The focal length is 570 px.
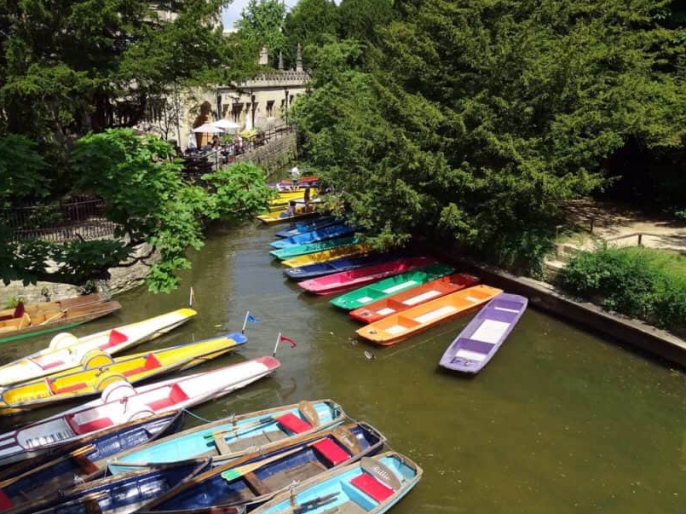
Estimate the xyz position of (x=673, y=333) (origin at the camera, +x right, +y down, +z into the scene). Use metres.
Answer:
(8.55, 1.97, 15.09)

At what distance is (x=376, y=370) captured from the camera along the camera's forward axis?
49.0ft

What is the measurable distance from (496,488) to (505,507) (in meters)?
0.47

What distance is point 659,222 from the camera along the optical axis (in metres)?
22.1

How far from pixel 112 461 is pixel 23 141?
6.66 m

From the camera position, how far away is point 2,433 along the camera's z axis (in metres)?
12.0

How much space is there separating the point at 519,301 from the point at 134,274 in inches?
509

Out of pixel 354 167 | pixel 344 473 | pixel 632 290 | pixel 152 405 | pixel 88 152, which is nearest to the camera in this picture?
pixel 88 152

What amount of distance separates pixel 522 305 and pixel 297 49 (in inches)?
2029

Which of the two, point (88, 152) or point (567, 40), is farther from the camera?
point (567, 40)

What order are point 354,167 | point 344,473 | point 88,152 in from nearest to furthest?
1. point 88,152
2. point 344,473
3. point 354,167

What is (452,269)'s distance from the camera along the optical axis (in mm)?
20439

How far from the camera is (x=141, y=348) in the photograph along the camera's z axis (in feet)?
51.6

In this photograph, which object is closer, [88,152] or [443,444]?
[88,152]

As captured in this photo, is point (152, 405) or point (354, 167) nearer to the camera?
point (152, 405)

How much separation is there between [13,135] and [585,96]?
1666 centimetres

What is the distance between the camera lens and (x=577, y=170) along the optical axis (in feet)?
63.1

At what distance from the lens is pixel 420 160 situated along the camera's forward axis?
18.0m

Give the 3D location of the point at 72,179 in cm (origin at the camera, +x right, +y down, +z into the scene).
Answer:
(-1047, -301, 2192)

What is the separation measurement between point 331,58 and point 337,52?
36.1 inches

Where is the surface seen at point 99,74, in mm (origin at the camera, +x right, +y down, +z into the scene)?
(-8986, -6731, 20761)

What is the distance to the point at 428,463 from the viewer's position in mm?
11302

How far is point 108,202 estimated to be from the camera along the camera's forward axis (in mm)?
7000
